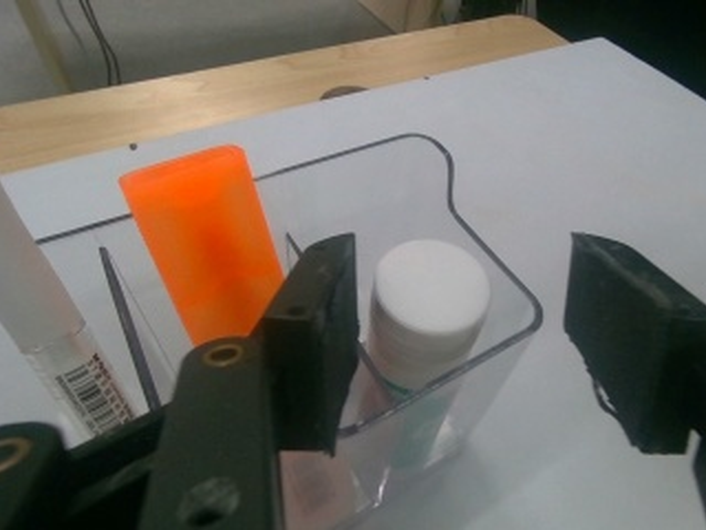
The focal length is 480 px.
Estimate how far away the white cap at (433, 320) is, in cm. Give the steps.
Physical size ≈ 2.4 cm
Edge pixels: (369, 314), (481, 325)
Size in pixels = √((481 - 369)² + (325 - 314)²) = 113 px
Depth = focal length × physical size / size in pixels = 480 × 2.4 / 113 = 10.2 cm
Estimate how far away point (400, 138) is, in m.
0.131
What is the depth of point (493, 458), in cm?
18.0
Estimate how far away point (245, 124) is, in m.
0.291
